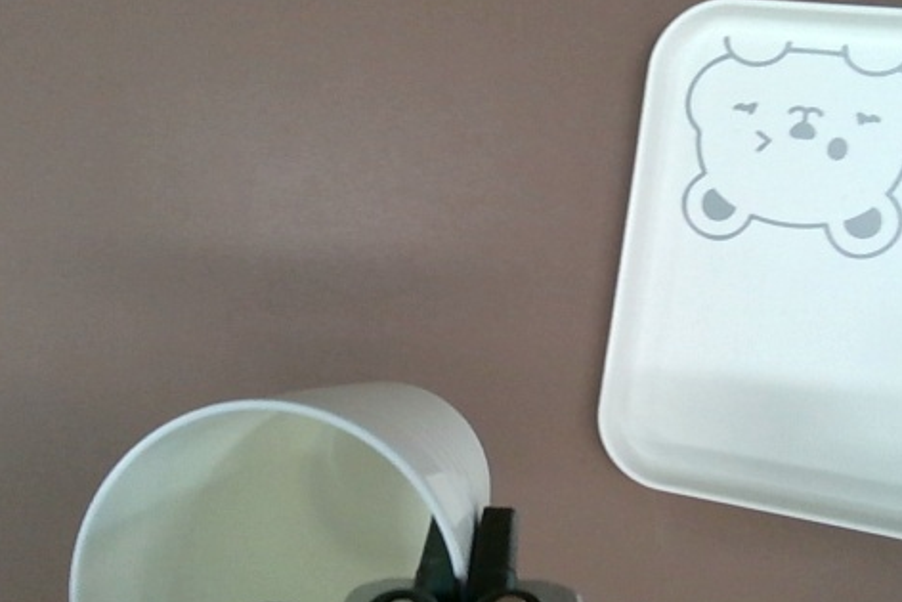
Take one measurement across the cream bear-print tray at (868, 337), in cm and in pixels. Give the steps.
Real size ≈ 22.2 cm
Opposite edges: (860, 528), (891, 11)
Size in the image = √((891 − 860)² + (528 − 11)²) = 518 px
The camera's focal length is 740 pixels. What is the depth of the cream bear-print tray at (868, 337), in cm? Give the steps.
Distance = focal length × real size ÷ size in the image = 740 × 22.2 ÷ 518 = 31.7 cm
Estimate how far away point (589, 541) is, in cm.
36.0
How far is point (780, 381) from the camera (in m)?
0.33
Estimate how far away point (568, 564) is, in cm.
36.3
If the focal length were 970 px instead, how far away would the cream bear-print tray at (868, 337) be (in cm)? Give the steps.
Distance = focal length × real size ÷ size in the image = 970 × 22.2 ÷ 518 = 41.6 cm
